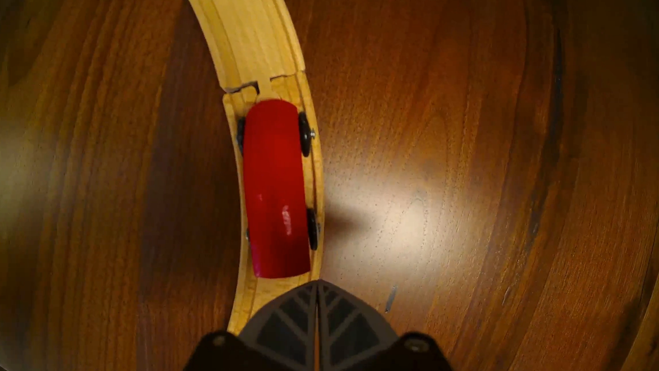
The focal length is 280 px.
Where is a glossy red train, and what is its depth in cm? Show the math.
Location: (276, 189)
Edges: (272, 98), (290, 276)
Size in pixels = sqrt((290 - 272)^2 + (276 - 98)^2) = 179 px
Physical size ≈ 7.6 cm
Depth = focal length * physical size / size in pixels = 280 * 7.6 / 179 = 11.9 cm
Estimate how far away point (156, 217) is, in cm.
14.0
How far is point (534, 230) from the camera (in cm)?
15.6
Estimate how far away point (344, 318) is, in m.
0.089
